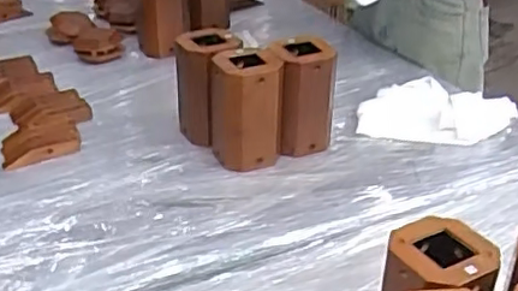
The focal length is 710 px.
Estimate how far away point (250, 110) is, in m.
1.064
